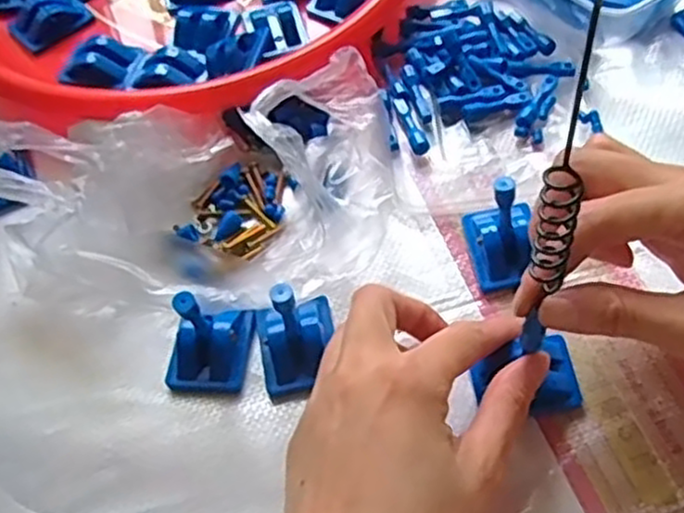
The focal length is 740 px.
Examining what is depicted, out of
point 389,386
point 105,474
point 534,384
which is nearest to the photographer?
point 389,386

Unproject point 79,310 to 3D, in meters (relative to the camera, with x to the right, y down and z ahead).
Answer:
(-0.119, 0.025, 0.347)

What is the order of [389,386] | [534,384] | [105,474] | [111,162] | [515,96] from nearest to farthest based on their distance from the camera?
[389,386] < [534,384] < [105,474] < [111,162] < [515,96]

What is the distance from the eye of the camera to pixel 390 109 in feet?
1.333

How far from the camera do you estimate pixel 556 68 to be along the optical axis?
408mm

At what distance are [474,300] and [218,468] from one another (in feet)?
0.448

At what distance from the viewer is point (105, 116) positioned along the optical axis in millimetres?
403

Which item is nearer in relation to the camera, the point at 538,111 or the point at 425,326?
the point at 425,326

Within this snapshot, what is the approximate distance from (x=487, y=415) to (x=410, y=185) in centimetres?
14.8

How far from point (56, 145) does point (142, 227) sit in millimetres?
61

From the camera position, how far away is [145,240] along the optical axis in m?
0.369

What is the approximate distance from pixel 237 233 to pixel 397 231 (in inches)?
3.15

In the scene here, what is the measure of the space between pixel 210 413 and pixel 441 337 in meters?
0.115

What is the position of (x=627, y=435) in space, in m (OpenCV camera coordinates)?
(0.118, 0.074, 0.296)

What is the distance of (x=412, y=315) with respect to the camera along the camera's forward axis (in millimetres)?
320

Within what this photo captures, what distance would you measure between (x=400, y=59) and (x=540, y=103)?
0.276 ft

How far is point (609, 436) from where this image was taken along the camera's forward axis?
0.976 feet

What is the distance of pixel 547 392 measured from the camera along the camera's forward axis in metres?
0.310

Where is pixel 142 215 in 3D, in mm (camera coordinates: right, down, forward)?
(-97, -20, 373)

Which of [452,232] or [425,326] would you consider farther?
[452,232]

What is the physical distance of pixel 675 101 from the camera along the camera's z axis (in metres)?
0.413

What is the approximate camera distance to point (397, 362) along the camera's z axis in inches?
10.37
